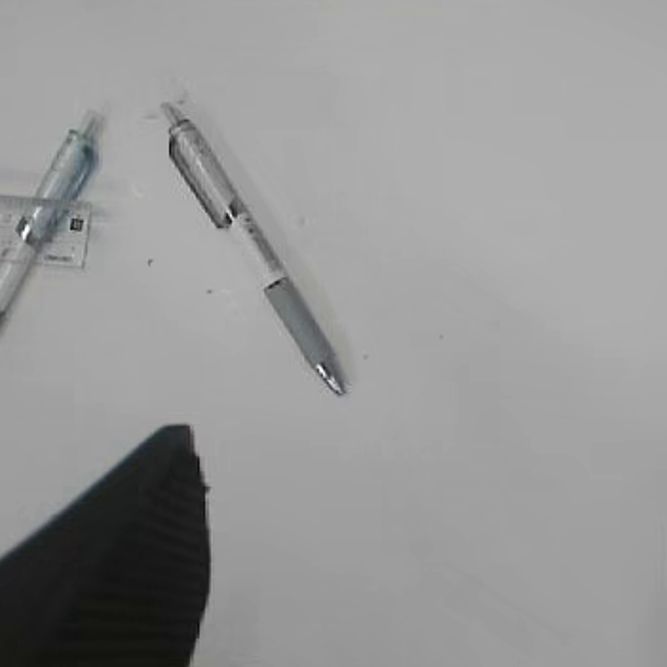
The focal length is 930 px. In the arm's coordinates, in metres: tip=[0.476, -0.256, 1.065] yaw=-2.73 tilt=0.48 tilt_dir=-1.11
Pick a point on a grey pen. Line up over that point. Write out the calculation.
Grey pen: at (190, 154)
Where the gripper would land: (440, 347)
Gap right in the picture ~ -0.108 m
Gap up in the picture ~ 0.084 m
Picture right, in the arm's axes = (cos(yaw), sin(yaw)) = (cos(-2.73), sin(-2.73)) = (-0.916, -0.400)
Picture up, in the arm's axes = (-sin(yaw), cos(yaw)) = (0.400, -0.916)
Move = gap right * picture right + gap up * picture up = -0.108 * (-0.916, -0.400) + 0.084 * (0.400, -0.916) = (0.133, -0.034) m
New position = tip + move = (0.476, -0.256) + (0.133, -0.034) = (0.609, -0.290) m
Distance to move = sqrt(0.133**2 + (-0.034)**2) = 0.137 m
Lined up before the move (within 0.02 m)? 0.137 >= 0.02, so no
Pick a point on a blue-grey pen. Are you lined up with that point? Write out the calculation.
Blue-grey pen: at (73, 164)
Where the gripper would land: (440, 347)
Gap right in the picture ~ -0.160 m
Gap up in the picture ~ 0.081 m
Picture right, in the arm's axes = (cos(yaw), sin(yaw)) = (cos(-2.73), sin(-2.73)) = (-0.916, -0.400)
Picture up, in the arm's axes = (-sin(yaw), cos(yaw)) = (0.400, -0.916)
Move = gap right * picture right + gap up * picture up = -0.160 * (-0.916, -0.400) + 0.081 * (0.400, -0.916) = (0.179, -0.010) m
New position = tip + move = (0.476, -0.256) + (0.179, -0.010) = (0.655, -0.266) m
Distance to move = sqrt(0.179**2 + (-0.010)**2) = 0.179 m
Lined up (within 0.02 m)? 0.179 >= 0.02, so no
